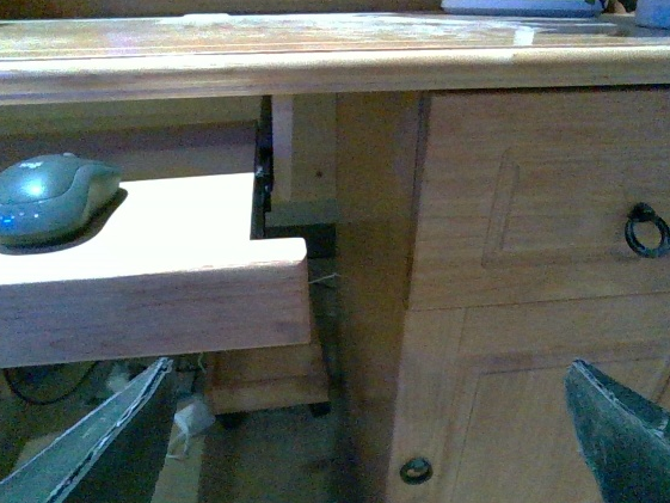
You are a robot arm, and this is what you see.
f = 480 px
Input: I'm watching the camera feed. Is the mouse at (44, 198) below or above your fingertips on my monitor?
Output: above
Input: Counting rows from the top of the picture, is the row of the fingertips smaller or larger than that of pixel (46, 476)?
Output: smaller
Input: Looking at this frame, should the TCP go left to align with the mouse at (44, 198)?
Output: yep
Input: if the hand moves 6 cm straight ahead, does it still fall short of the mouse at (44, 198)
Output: yep
